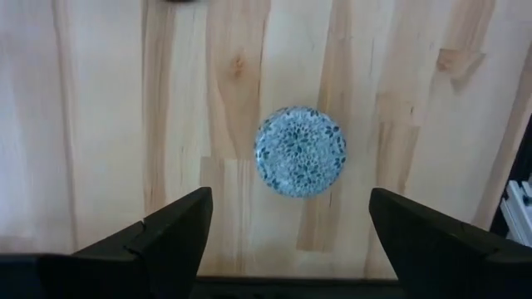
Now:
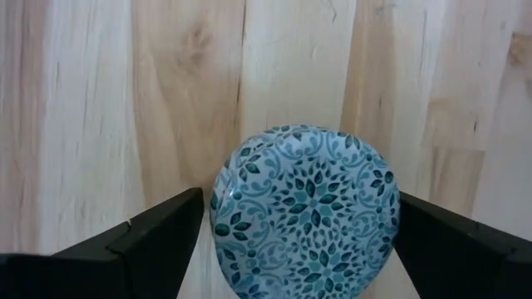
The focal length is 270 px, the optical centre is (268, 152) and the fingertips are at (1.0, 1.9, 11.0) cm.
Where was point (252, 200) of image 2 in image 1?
[269, 142]
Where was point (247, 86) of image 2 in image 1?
[263, 86]
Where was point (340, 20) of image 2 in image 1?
[316, 48]
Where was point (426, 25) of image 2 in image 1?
[374, 47]
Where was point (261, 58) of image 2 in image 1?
[270, 71]
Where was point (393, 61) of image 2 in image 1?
[351, 69]
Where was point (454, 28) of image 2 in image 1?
[394, 48]
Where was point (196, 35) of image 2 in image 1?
[237, 61]
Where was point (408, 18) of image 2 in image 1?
[361, 44]
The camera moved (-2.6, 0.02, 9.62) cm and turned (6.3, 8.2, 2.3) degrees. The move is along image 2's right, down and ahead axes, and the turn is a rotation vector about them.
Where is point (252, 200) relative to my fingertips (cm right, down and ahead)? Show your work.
Match in image 1: (269, 142)
Lens distortion: small
Corrected for the turn = (269, 142) rotated by (-6.3, -8.2, -2.3) degrees = (230, 173)
Disparity in y = 173 - 200 = -27 px
Pixels from centre = 173 - 152 = 21 px
Depth = (focal length × move down - pixels from centre × move ahead) / disparity = (270 × 0.02 - 21 × 9.62) / (-27) = (5.4 - 202.02) / (-27) = -196.62 / (-27) = 7.3 cm
Right of the camera = (x - centre x) × depth / focal length = (252 - 268) × 7.3 / 270 = -0.4 cm
Down from the camera = (y - centre y) × depth / focal length = (200 - 152) × 7.3 / 270 = 1.3 cm
From the fingertips = (right, down, depth) - fingertips = (-0.4, 1.3, 7.3) - (1.0, 1.9, 11.0) = (-1.4, -0.6, -3.7) cm
Would the fingertips close on that exact spot? no
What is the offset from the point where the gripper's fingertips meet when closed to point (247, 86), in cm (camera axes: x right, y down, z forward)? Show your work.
Match in image 1: (263, 86)
Lens distortion: small
Corrected for the turn = (263, 86) rotated by (-6.3, -8.2, -2.3) degrees = (222, 117)
Disparity in y = 117 - 86 = 31 px
Pixels from centre = 117 - 152 = -35 px
Depth = (focal length × move down - pixels from centre × move ahead) / disparity = (270 × 0.02 - (-35) × 9.62) / 31 = (5.4 - (-336.7)) / 31 = 342.1 / 31 = 11.0 cm
Right of the camera = (x - centre x) × depth / focal length = (247 - 268) × 11.0 / 270 = -0.9 cm
Down from the camera = (y - centre y) × depth / focal length = (86 - 152) × 11.0 / 270 = -2.7 cm
From the fingertips = (right, down, depth) - fingertips = (-0.9, -2.7, 11.0) - (1.0, 1.9, 11.0) = (-1.9, -4.6, 0.0) cm
Would the fingertips close on that exact spot? no
